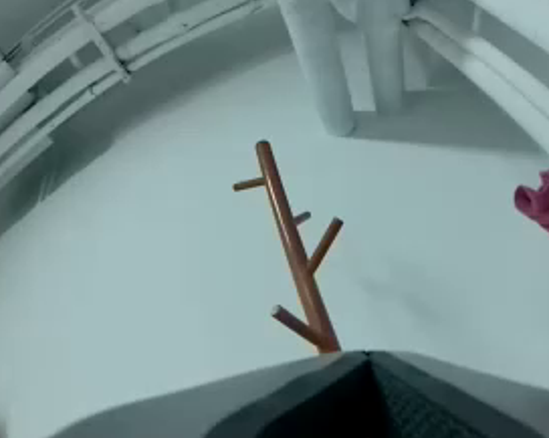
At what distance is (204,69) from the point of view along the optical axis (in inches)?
58.05

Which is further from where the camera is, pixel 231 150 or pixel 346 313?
pixel 231 150

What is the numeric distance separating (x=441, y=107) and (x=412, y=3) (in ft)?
1.258

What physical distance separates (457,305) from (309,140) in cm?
70.7

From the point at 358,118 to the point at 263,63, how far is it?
1.989 ft

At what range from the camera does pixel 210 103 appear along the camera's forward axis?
1.320m

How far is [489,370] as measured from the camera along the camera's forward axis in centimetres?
54.4

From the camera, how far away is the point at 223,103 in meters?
1.293

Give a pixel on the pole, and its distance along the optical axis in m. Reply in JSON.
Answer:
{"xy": [301, 267], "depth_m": 0.472}

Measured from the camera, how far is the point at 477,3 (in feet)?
1.503

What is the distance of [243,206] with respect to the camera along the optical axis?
1.006 meters

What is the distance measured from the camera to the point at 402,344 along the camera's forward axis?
656 mm

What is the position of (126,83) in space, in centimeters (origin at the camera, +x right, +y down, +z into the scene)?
(-89.0, -76.0, 169.5)

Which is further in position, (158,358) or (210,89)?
(210,89)

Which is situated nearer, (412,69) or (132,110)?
(412,69)

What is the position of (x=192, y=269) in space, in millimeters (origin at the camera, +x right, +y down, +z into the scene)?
(-256, 156, 972)

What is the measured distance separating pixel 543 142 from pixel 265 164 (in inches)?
22.41

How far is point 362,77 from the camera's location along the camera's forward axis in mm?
1076
